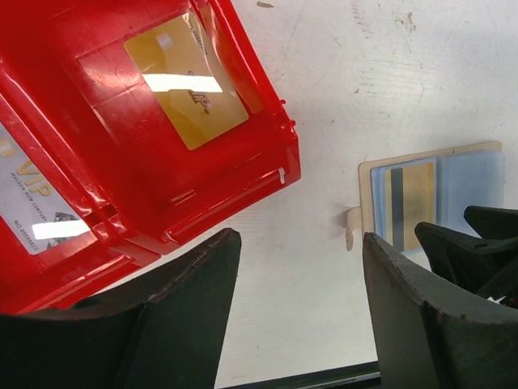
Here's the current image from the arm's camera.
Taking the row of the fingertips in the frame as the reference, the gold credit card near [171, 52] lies above it.
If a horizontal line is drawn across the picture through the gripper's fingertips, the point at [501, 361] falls below it.
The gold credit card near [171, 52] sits 0.252 metres from the camera.
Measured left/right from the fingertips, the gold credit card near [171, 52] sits 0.098 metres to the left.
